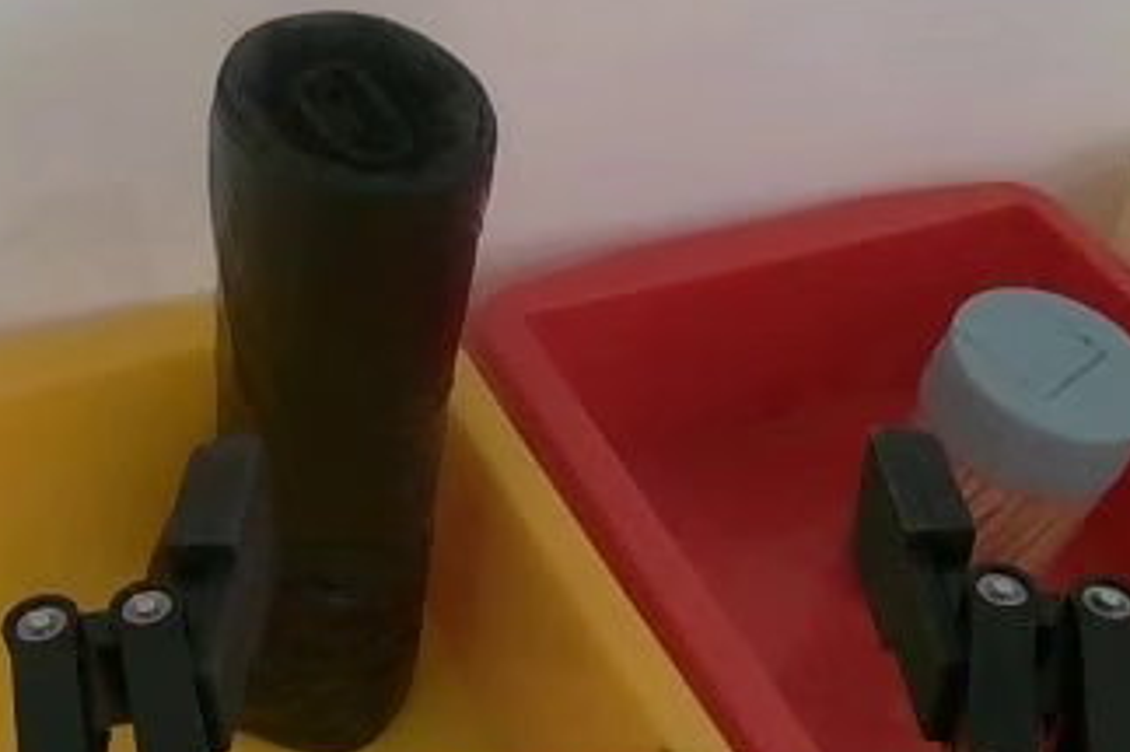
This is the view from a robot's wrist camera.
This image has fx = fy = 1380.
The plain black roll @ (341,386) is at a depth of 23cm.
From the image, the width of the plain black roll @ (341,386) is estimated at 4cm.
